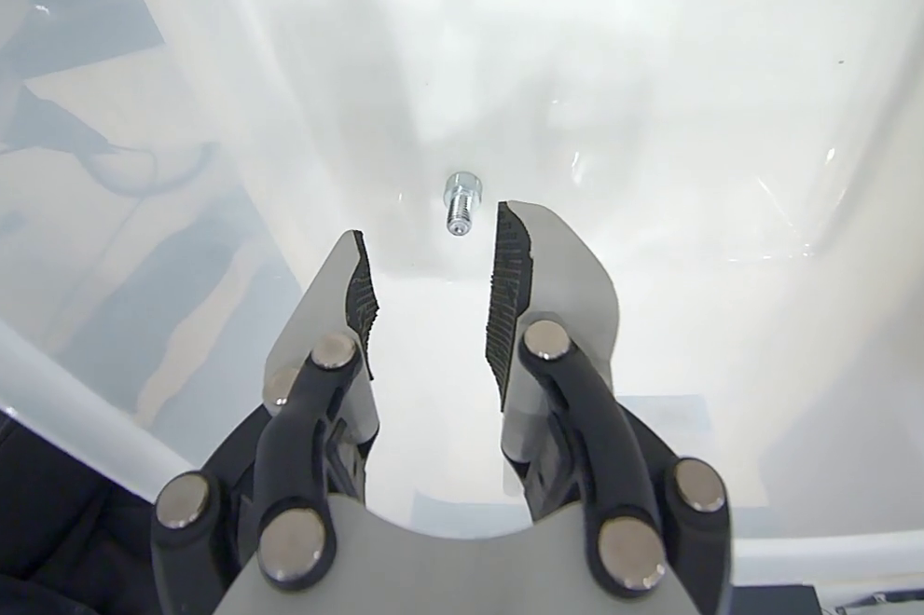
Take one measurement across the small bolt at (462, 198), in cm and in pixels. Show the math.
Actual span ≈ 2.2 cm
Edge pixels: (462, 171), (462, 236)
Apparent span = 236 − 171 = 65 px
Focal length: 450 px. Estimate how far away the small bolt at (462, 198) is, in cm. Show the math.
Distance from the camera = focal length × actual span ÷ apparent span = 450 × 2.2 ÷ 65 = 15.2 cm
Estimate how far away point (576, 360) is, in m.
0.084
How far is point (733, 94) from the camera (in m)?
0.122
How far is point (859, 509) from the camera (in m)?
0.105
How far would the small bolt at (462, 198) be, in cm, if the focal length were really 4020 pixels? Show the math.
Distance from the camera = focal length × actual span ÷ apparent span = 4020 × 2.2 ÷ 65 = 136.1 cm
